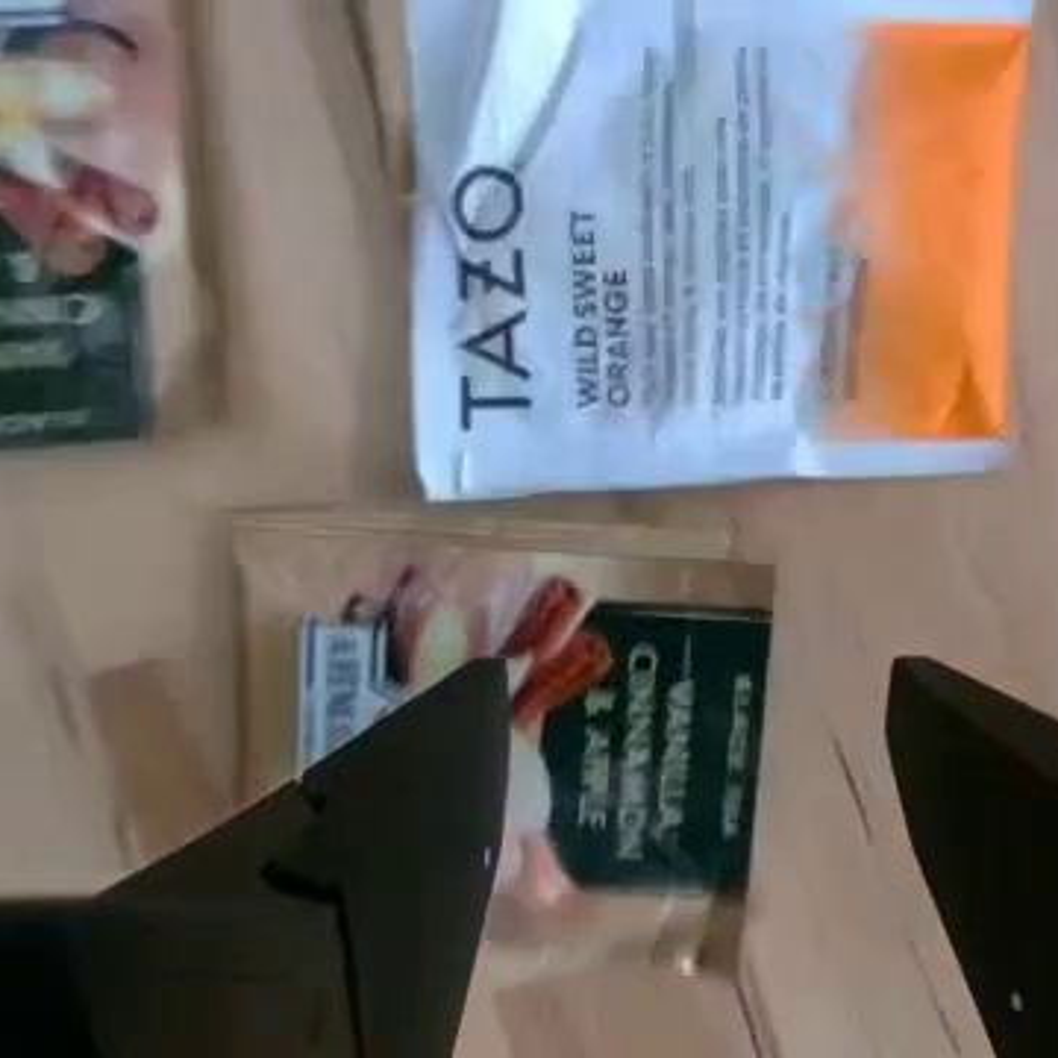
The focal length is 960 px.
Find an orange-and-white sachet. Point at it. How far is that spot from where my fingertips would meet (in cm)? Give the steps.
Where the fingertips would meet: at (718, 690), depth ≈ 10.9 cm
Orange-and-white sachet: at (712, 251), depth ≈ 12.7 cm
Ahead = object depth − fingertip depth = 12.7 − 10.9 = 1.8 cm
Right of the fingertips ≈ 0.1 cm
Down from the fingertips ≈ -5.5 cm
Distance = √(ahead² + right² + down²) = √(1.8² + 0.1² + (-5.5)²) = 5.8 cm
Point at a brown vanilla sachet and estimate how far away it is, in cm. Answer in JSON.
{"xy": [551, 750], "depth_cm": 13.5}
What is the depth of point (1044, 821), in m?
0.07
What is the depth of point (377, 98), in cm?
12.8
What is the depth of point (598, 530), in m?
0.14
